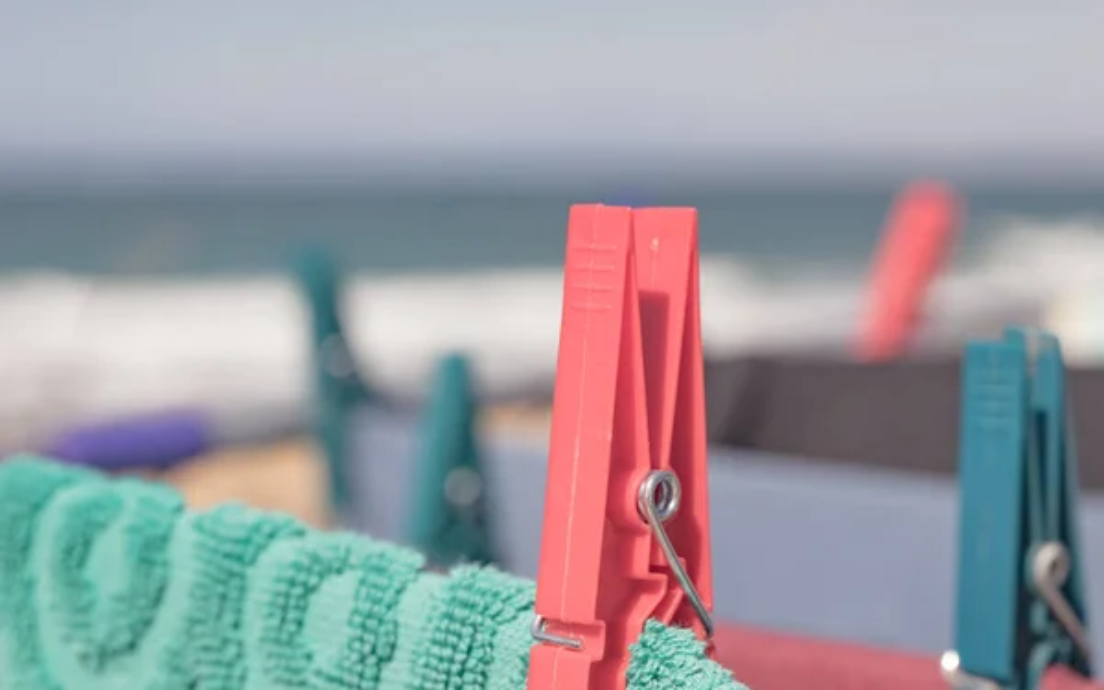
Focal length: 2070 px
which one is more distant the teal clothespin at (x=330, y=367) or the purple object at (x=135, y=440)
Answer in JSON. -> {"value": "purple object"}
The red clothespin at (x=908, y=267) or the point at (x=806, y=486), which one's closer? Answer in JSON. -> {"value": "point at (x=806, y=486)"}
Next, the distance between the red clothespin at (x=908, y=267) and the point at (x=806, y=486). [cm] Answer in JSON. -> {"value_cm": 13.2}
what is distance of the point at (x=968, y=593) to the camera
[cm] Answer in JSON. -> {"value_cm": 32.4}
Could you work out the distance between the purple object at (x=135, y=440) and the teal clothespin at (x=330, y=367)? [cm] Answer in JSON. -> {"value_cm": 11.4}
